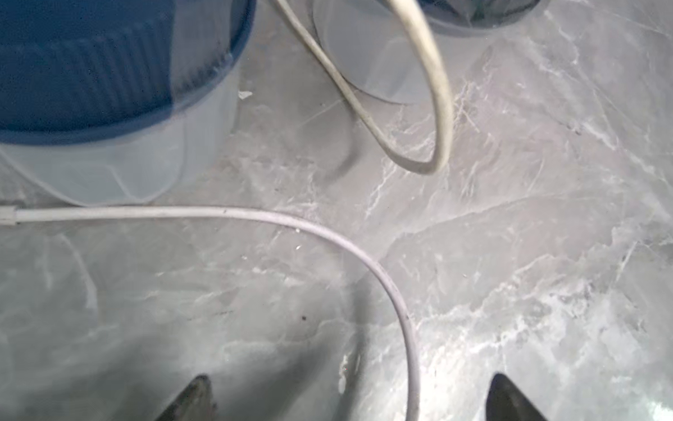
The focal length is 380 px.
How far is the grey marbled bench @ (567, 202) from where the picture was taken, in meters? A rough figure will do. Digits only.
0.19

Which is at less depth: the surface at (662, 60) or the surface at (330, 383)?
surface at (330, 383)

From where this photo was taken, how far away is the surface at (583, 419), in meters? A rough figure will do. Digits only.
0.16

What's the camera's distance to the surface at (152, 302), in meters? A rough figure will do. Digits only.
0.13

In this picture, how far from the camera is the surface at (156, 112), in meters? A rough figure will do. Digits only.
0.09

